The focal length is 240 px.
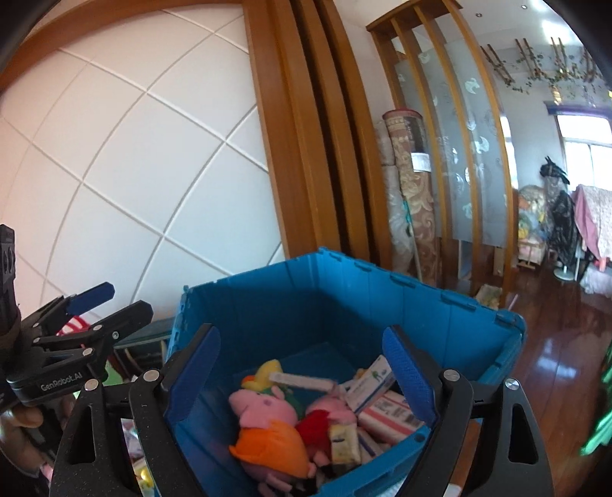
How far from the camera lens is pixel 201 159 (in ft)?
2.436

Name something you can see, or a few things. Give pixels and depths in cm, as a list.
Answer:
- blue crate (344, 290): 55.2 cm

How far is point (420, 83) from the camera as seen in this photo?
3.037 feet

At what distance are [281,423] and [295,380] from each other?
0.135m

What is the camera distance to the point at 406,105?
111.5 cm

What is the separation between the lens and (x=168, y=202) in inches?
28.35

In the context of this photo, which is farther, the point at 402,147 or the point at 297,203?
the point at 402,147

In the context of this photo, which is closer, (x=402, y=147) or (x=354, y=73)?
(x=354, y=73)

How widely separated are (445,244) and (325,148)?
2.872 ft

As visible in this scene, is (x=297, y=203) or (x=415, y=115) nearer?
(x=297, y=203)

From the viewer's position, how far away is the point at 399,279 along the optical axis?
379 millimetres

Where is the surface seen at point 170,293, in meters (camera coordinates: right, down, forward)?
(-0.484, 0.118, 0.772)

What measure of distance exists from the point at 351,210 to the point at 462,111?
0.841m

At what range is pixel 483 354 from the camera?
22.6 cm

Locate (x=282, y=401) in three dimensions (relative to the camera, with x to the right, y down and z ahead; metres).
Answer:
(-0.032, 0.241, 0.351)

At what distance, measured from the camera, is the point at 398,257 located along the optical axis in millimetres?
1030

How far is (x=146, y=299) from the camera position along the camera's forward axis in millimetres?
731

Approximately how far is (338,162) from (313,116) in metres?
0.201
